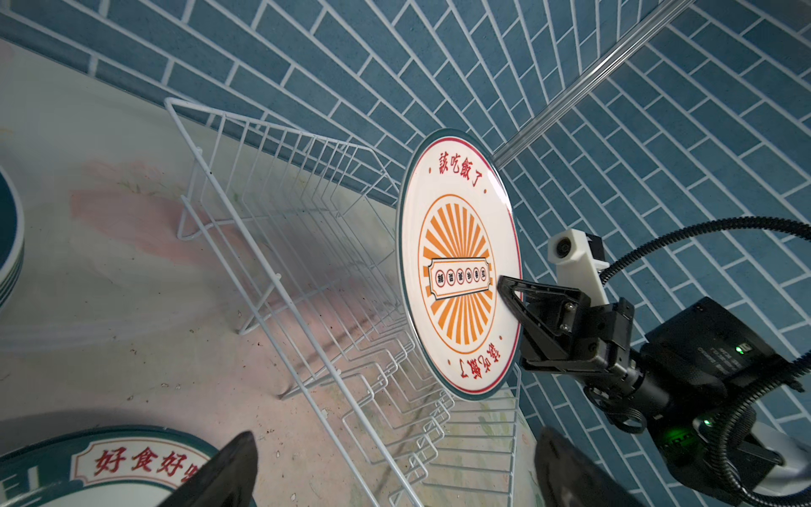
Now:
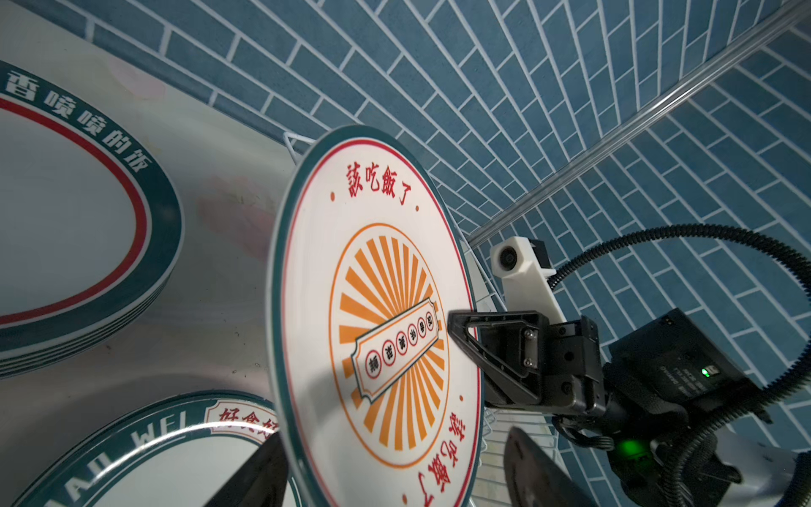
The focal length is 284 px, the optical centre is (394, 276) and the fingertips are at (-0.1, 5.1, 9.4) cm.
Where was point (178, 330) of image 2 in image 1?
[41, 358]
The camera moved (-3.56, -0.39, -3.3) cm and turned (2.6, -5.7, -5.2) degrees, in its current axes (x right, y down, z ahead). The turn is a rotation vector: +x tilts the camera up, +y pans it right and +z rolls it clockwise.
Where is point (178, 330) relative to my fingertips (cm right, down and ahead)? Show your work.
Match in image 1: (41, 358)
Lens distortion: small
With the camera's turn undone = (41, 358) rotated by (-2.6, 5.7, 5.2) degrees = (96, 334)
Parallax in x = 96 - 178 = -82 px
Pixels from centre = 96 - 394 = -298 px
Depth = (focal length * move right - pixels from centre * move ahead) / parallax = (284 * (-3.56) - (-298) * (-3.3)) / (-82) = (-1011.04 - 983.4) / (-82) = -1994.44 / (-82) = 24.3 cm
Right of the camera ~ -18.5 cm
Down from the camera ~ 4.2 cm
From the fingertips = (right, down, depth) - fingertips = (-18.5, 4.2, 24.3) - (-0.1, 5.1, 9.4) = (-18.4, -0.9, 14.9) cm
Would closing now pinch that exact spot? no
